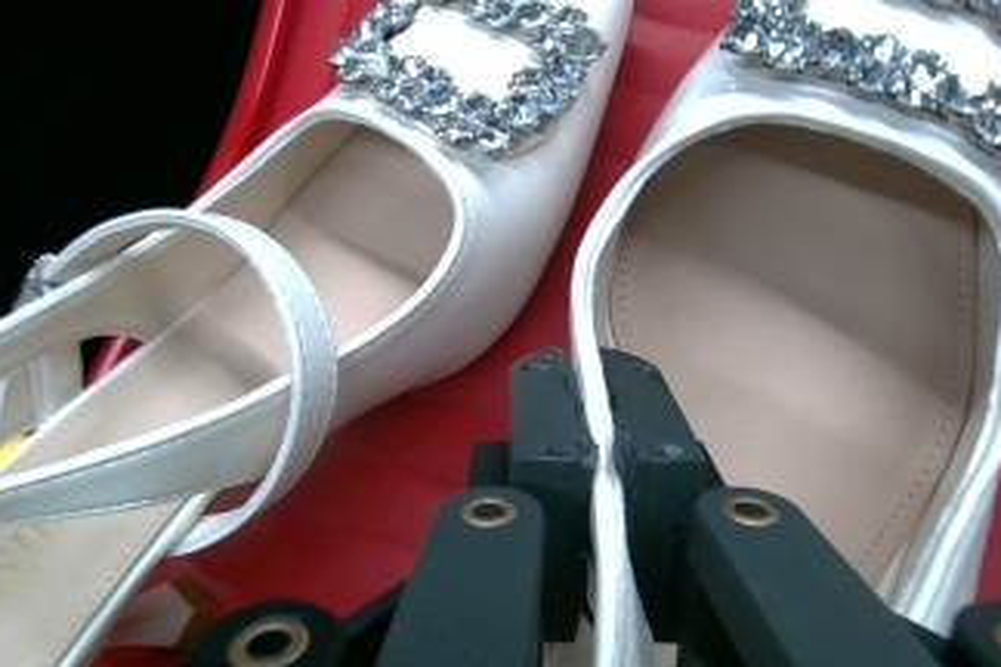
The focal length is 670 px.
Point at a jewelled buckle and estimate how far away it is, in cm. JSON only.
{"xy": [486, 125], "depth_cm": 13.5}
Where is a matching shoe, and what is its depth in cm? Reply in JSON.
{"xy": [804, 267], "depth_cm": 14.3}
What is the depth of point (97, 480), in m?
0.11
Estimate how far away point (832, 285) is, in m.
0.14
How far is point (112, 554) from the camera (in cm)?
13.6
